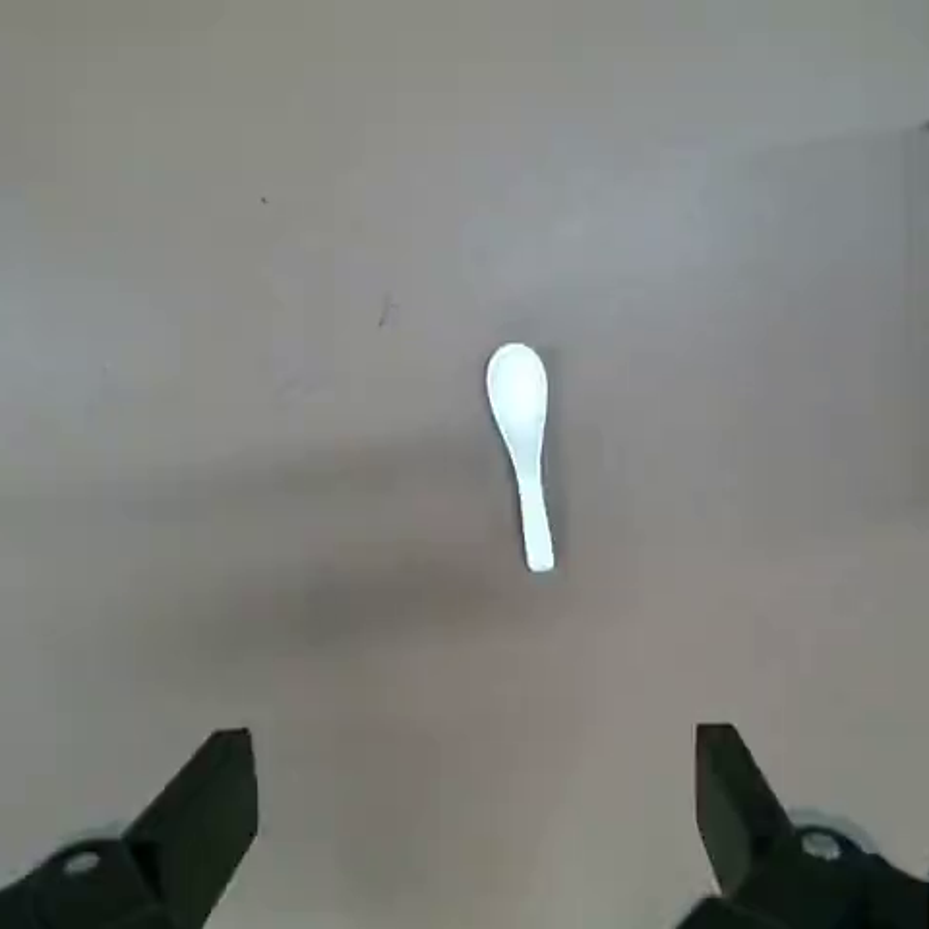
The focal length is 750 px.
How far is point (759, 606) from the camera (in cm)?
49.5
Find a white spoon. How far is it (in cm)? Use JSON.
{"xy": [513, 372], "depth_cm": 45.6}
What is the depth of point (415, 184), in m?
0.45
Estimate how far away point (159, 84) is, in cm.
43.6
